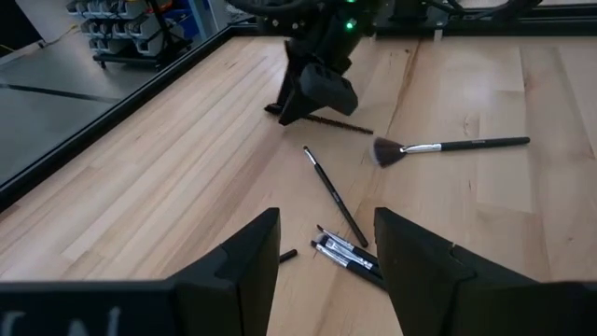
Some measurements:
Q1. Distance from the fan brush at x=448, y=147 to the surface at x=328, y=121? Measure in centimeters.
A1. roughly 13.8 cm

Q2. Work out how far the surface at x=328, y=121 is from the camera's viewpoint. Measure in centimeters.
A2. roughly 37.1 cm

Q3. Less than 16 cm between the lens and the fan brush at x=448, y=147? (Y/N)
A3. N

